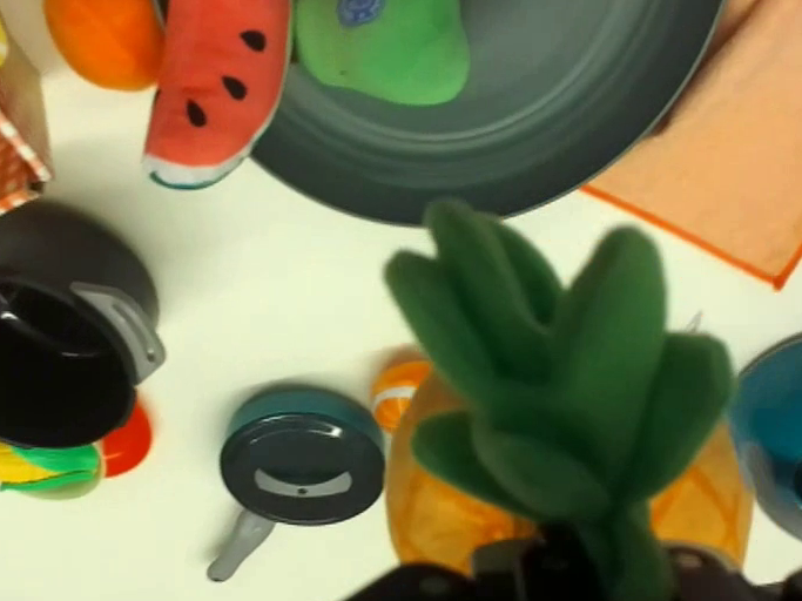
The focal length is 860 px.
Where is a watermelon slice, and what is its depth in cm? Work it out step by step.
Position in the image: (209, 75)
Opposite edges: (160, 80), (278, 99)
Size in the image = √((278 - 160)² + (99 - 80)²) = 120 px
Actual size ≈ 4.9 cm
Distance from the camera = focal length × actual size / size in the image = 860 × 4.9 / 120 = 35.1 cm
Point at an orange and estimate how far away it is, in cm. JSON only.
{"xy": [121, 63], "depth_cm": 38.3}
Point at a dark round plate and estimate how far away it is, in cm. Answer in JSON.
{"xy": [585, 58], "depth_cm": 42.6}
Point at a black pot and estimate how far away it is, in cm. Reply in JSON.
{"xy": [27, 337], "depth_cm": 49.5}
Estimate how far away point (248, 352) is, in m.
0.550
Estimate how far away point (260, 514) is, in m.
0.608
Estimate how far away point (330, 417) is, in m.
0.553
